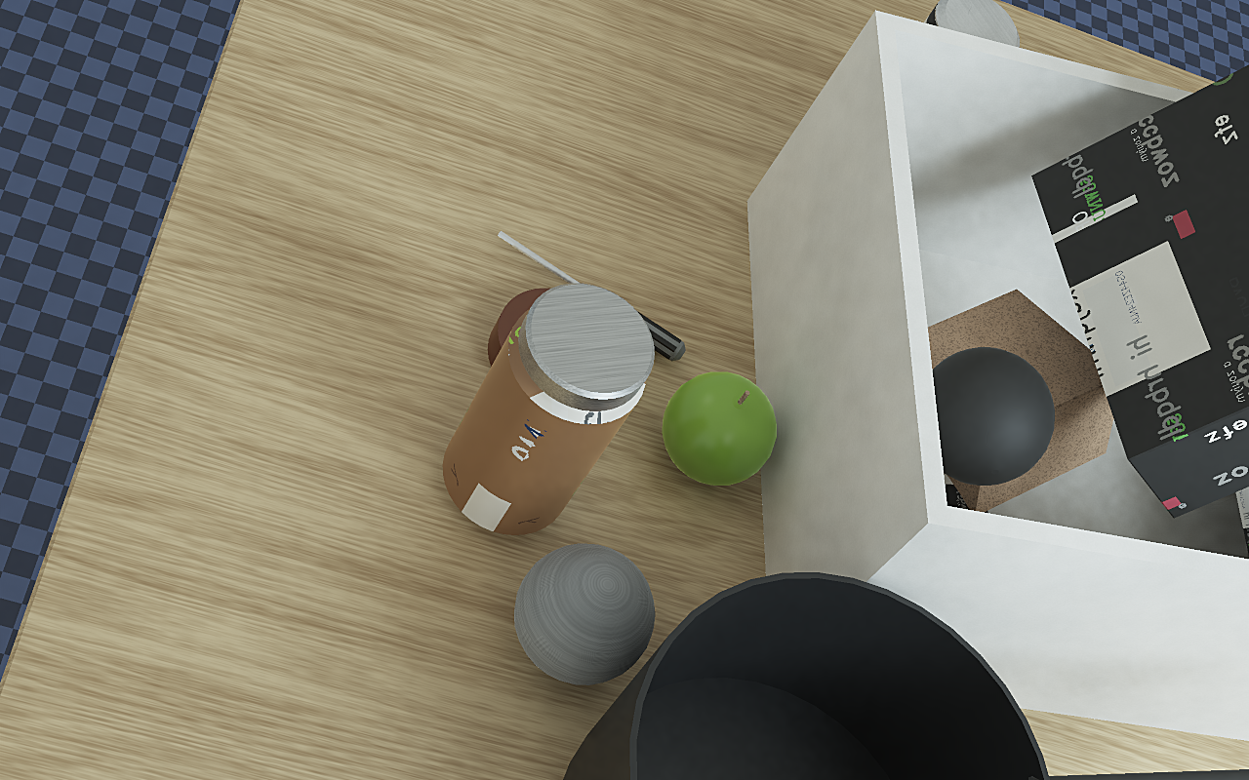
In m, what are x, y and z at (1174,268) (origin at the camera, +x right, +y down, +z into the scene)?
(0.267, -0.059, 0.907)

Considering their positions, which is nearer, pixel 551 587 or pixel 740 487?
pixel 551 587

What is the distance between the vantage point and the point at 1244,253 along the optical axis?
888 millimetres

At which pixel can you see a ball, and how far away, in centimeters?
[584, 613], 85.0 centimeters

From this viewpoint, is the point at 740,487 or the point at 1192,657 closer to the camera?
the point at 1192,657

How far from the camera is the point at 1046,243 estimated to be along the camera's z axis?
1120 millimetres

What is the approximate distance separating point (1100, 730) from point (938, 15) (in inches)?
15.82

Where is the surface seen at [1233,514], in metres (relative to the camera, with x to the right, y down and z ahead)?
(0.360, 0.074, 1.102)

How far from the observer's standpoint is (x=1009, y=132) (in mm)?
1032

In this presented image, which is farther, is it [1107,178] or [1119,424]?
[1107,178]

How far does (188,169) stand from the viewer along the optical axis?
976 mm

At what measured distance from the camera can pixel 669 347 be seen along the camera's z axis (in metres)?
1.01

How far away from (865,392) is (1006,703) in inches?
6.30

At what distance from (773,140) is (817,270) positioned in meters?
0.18

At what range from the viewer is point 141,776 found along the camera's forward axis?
806 millimetres

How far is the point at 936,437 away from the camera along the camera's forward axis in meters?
0.83

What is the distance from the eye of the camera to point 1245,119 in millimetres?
930

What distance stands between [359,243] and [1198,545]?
51.1 cm
